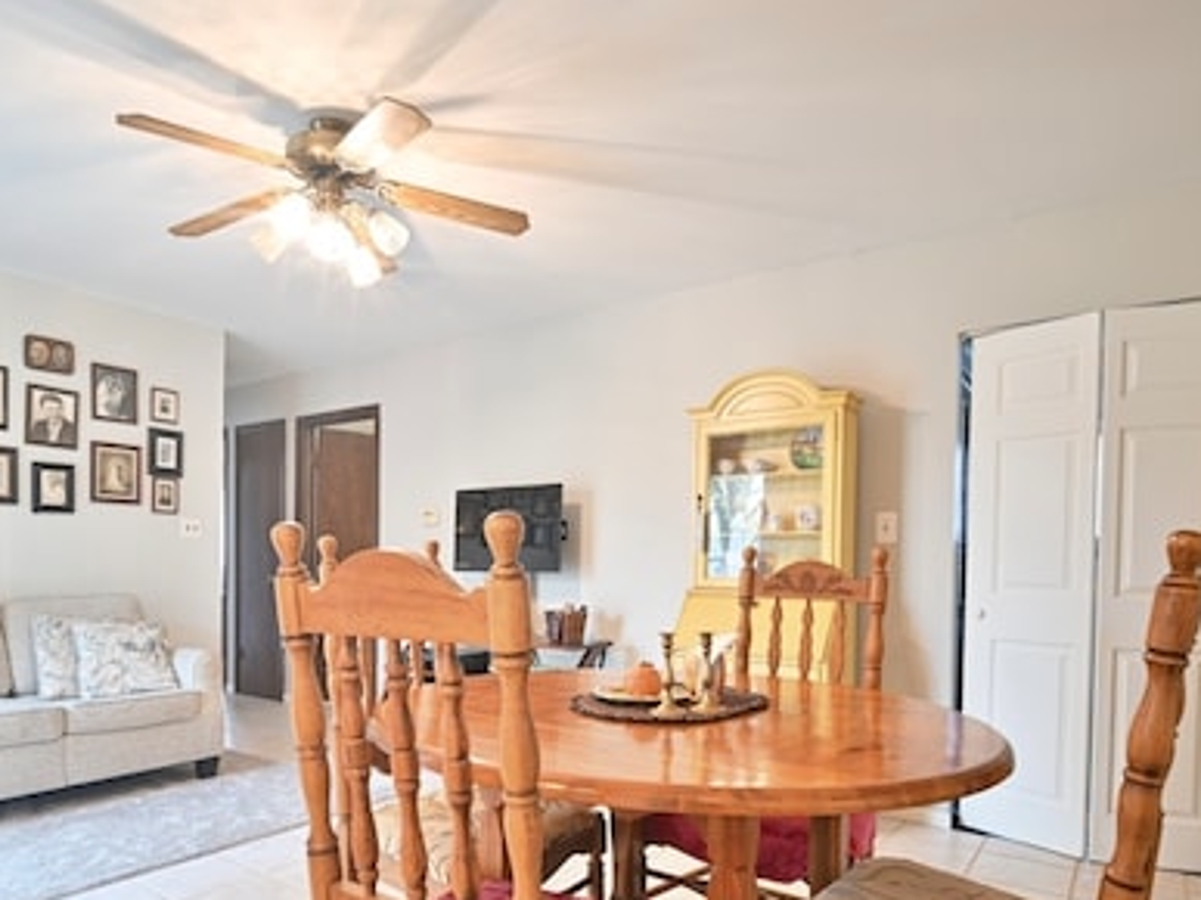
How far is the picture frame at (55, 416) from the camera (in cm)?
411.7
